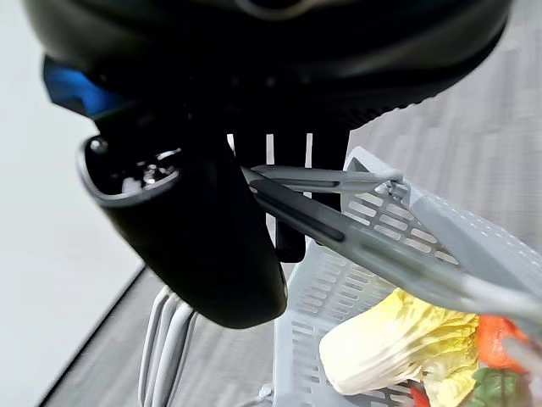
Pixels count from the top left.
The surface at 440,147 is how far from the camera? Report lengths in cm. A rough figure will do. 95 cm from the camera.
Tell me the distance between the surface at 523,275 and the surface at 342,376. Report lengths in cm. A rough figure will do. Around 23 cm.
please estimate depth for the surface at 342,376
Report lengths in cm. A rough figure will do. Roughly 27 cm.
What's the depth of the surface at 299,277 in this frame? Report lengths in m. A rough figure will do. Roughly 0.34 m.
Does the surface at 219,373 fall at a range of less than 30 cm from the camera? No
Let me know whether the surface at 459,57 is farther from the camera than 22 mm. Yes
